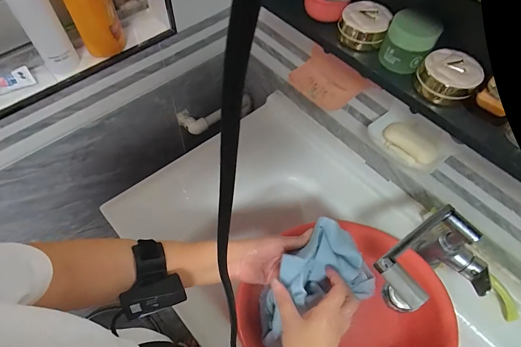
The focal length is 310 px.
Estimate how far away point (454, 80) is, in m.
0.394
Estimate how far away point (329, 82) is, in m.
0.612
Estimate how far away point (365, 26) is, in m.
0.448
